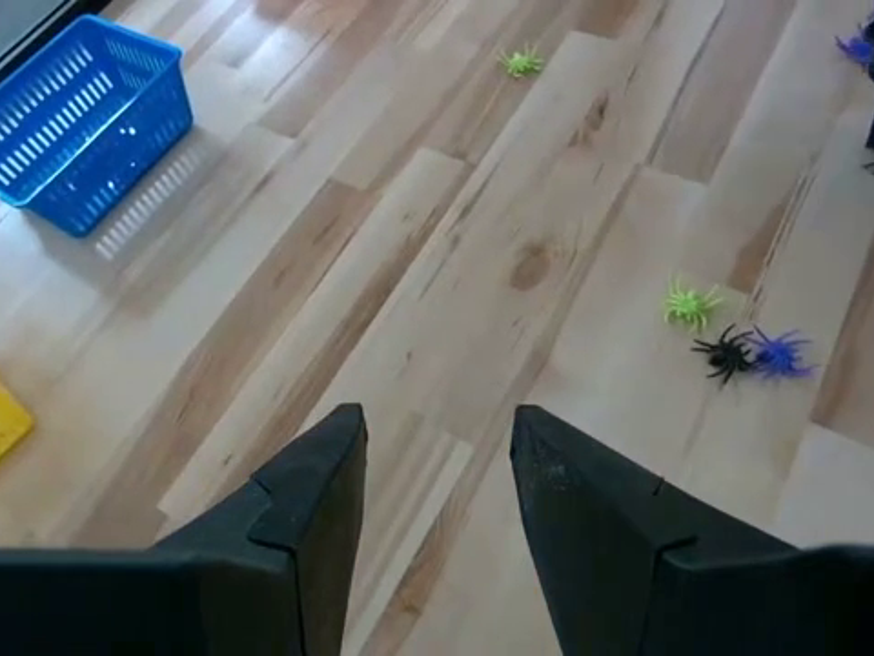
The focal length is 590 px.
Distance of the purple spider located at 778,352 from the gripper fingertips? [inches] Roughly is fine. Around 10 in, I'd say.
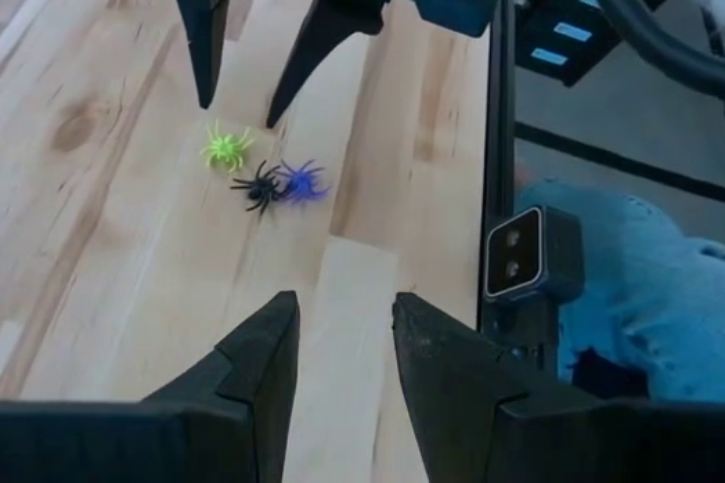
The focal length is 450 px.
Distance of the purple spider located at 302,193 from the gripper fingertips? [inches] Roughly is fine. Around 7 in, I'd say.
